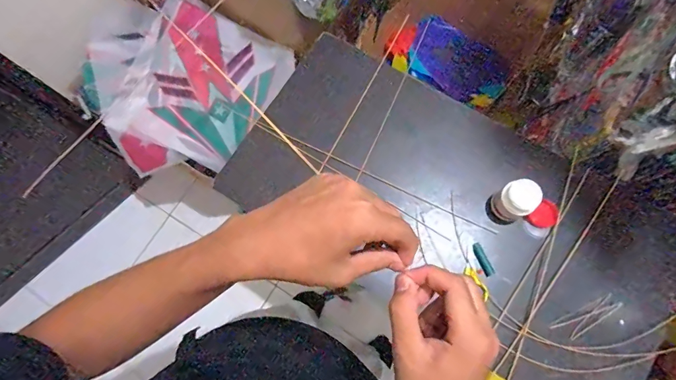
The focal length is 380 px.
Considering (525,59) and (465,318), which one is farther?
(525,59)

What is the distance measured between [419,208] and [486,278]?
0.17 m

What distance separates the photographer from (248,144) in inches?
29.75

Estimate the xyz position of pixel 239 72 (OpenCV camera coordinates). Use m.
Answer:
(-0.280, -0.334, 1.079)

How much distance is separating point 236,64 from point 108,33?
437mm

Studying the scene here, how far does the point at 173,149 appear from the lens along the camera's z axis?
106.7cm

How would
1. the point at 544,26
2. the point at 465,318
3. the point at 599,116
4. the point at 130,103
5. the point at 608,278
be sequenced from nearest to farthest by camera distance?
the point at 465,318 < the point at 608,278 < the point at 599,116 < the point at 130,103 < the point at 544,26

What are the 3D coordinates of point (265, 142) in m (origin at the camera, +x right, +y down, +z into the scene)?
(-0.147, -0.096, 0.760)

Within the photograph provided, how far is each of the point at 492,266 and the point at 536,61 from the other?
95.0cm

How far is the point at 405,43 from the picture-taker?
135.9 cm

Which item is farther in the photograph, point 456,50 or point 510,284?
point 456,50

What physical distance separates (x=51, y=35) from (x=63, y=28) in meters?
0.04

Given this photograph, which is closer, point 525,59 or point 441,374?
point 441,374

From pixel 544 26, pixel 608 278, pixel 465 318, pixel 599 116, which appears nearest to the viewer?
pixel 465 318

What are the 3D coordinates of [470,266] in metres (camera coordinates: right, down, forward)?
(0.231, 0.133, 0.659)

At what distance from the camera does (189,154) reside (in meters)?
1.09

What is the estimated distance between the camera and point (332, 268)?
28.5cm

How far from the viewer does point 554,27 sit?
1.23 metres

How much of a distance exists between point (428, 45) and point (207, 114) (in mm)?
796

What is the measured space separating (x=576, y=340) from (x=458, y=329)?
1.567ft

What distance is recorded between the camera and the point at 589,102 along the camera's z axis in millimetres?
861

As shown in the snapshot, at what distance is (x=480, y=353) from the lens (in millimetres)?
285

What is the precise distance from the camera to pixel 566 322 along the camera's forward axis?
0.64 m
